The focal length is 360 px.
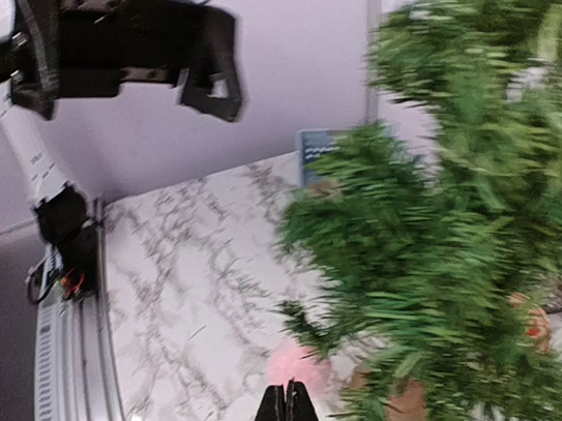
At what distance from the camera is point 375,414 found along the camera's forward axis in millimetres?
192

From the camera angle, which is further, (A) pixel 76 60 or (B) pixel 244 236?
(B) pixel 244 236

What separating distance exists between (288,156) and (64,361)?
64.6cm

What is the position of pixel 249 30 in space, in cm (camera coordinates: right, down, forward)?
(-6.8, -39.8, 72.0)

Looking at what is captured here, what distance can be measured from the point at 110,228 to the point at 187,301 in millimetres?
279

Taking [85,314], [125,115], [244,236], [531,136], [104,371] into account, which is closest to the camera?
[531,136]

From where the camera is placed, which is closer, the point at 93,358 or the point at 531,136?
the point at 531,136

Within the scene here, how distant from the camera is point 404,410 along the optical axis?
0.294 m

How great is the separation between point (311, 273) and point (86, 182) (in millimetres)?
538

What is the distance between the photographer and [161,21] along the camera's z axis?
0.594 ft

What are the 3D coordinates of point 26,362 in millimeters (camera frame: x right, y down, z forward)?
(-371, 219, 394)

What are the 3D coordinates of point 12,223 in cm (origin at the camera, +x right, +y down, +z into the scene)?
(-62.6, 2.8, 67.0)

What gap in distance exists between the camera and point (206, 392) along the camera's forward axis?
373 millimetres

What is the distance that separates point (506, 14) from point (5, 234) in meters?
0.923

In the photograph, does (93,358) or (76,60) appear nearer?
(76,60)

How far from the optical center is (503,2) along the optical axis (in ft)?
0.333

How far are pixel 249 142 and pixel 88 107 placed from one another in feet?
1.279

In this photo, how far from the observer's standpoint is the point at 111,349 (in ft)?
1.391

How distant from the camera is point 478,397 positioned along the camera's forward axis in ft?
0.594

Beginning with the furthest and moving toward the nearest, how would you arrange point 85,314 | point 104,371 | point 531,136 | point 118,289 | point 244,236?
point 244,236 > point 118,289 > point 85,314 > point 104,371 > point 531,136

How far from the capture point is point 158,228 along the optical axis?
64.5cm

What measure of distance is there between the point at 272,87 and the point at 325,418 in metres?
0.706

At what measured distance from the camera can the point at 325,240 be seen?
174 mm
